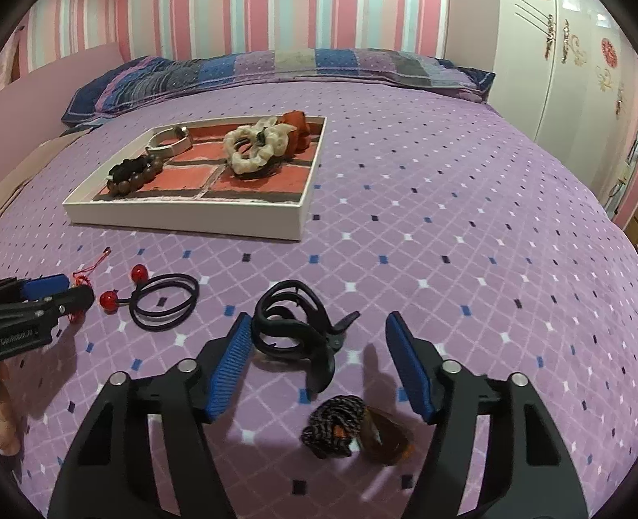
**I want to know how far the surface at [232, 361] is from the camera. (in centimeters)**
The camera is 8.7 cm from the surface at [232, 361].

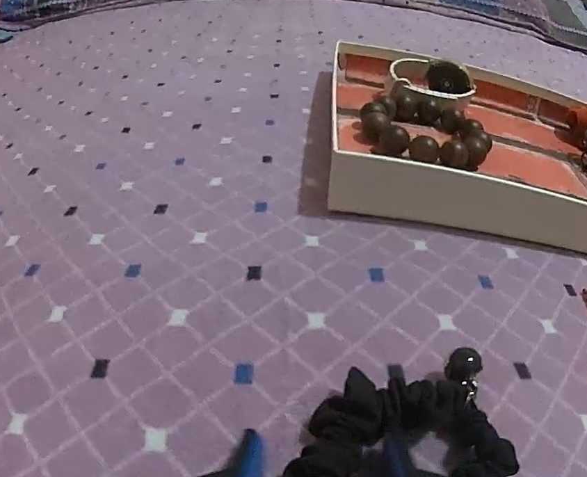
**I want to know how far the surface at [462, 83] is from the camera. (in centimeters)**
The camera is 34.5 cm from the surface at [462, 83].

